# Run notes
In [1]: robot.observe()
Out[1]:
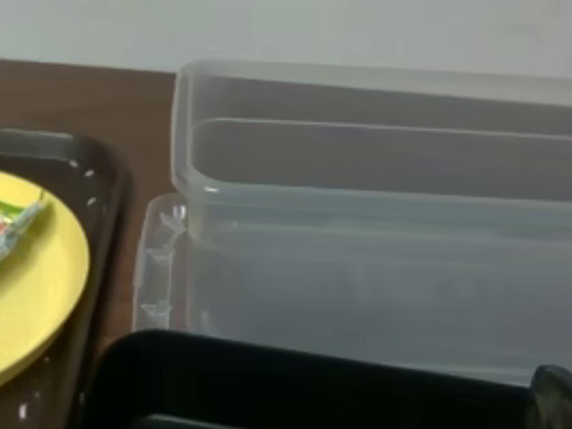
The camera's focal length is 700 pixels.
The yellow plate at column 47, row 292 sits 338 millimetres from the camera.
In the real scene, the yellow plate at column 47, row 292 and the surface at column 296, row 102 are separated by 163 millimetres, point to point.
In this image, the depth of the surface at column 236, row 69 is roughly 365 millimetres.
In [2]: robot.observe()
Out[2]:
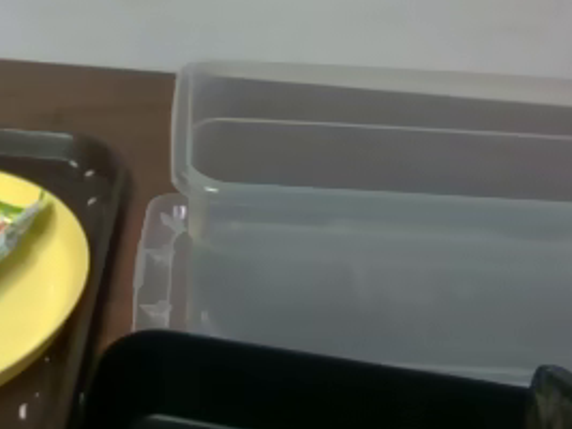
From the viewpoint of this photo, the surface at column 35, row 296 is 335 millimetres away.
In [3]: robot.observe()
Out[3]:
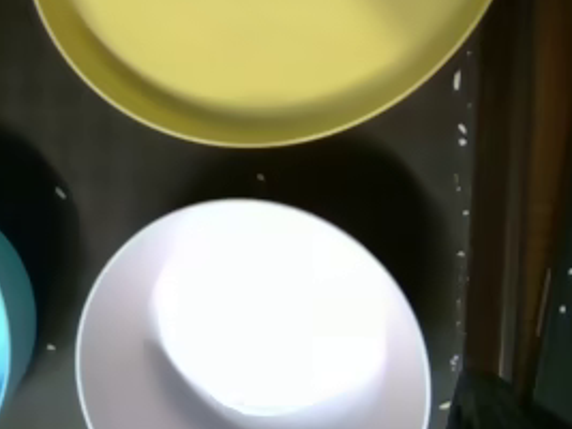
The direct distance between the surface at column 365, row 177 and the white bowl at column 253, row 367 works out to 86 millimetres.
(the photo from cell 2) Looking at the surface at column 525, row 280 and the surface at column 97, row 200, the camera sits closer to the surface at column 525, row 280.
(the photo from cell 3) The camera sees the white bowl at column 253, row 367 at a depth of 278 millimetres.
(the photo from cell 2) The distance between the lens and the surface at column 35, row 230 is 369 millimetres.
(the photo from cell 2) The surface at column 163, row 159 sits 474 millimetres from the camera.
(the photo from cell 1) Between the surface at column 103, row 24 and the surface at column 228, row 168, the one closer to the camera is the surface at column 228, row 168.
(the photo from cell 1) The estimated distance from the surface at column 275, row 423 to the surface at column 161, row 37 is 376 millimetres.
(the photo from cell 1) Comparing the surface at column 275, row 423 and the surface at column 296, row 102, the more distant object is the surface at column 296, row 102.
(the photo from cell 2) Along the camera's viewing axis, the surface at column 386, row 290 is 304 millimetres out.
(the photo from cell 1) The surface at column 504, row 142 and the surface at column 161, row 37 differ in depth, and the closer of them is the surface at column 504, row 142.
